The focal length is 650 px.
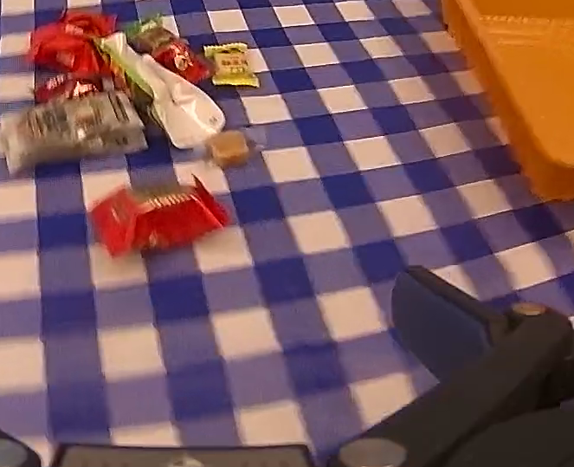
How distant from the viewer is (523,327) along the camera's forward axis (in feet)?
0.308

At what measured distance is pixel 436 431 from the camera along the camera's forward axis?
0.234ft

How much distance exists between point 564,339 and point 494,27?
0.499 meters

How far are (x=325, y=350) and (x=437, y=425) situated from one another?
0.814 feet

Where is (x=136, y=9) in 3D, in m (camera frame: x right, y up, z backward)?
(-0.120, 0.181, -0.490)

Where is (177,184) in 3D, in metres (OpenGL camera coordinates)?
(-0.064, 0.029, -0.378)

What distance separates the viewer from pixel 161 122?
388 millimetres

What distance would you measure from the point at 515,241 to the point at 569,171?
0.052 m

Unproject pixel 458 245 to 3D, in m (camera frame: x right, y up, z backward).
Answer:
(0.100, -0.009, -0.370)

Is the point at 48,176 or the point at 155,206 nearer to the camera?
the point at 155,206

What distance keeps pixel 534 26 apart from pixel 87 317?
0.454 meters

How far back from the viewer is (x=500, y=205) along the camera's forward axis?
39.3 centimetres

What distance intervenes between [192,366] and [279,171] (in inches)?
5.52

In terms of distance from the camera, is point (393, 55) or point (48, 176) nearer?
point (48, 176)

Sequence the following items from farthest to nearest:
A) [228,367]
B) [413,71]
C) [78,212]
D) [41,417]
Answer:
[413,71] > [78,212] > [228,367] > [41,417]

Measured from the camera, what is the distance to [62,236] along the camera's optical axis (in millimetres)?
342

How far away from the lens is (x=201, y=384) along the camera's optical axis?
298 mm

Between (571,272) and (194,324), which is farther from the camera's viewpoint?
(571,272)

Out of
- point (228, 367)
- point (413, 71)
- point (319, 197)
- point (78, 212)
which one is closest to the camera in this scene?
point (228, 367)

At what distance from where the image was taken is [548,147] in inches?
13.23

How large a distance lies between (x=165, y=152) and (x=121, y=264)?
0.297 ft

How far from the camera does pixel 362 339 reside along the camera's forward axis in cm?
32.4

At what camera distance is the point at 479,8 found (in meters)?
0.528
